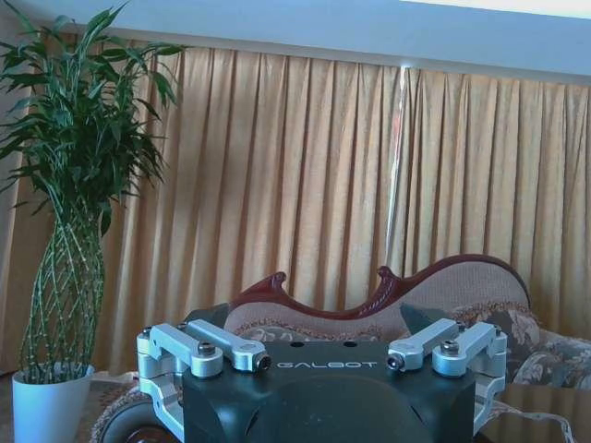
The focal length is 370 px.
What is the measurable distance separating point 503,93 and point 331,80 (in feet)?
4.139

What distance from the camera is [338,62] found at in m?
2.551

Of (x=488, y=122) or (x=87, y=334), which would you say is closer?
(x=87, y=334)

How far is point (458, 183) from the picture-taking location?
257.8cm

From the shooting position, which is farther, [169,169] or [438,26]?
[169,169]

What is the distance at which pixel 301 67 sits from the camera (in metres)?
2.544

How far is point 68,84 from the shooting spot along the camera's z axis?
1701mm

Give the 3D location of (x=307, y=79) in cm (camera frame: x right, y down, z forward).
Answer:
(8.0, -102.6, 254.1)

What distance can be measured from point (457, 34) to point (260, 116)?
128.8 centimetres

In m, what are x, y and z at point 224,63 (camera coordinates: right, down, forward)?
(-0.499, -1.136, 2.523)

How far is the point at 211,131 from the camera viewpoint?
8.214ft

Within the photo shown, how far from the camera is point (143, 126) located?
8.088ft

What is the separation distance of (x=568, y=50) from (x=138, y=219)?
9.222 ft

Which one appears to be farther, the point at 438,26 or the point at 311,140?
the point at 311,140

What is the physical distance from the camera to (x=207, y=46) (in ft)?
8.224

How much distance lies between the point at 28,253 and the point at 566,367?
3008 mm

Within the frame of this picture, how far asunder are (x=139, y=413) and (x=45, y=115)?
1443 mm

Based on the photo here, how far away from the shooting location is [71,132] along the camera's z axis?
1.650 m

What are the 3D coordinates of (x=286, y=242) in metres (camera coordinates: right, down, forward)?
(-0.067, 0.109, 2.492)

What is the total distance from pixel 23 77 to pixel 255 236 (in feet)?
4.885

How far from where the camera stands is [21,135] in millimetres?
1670
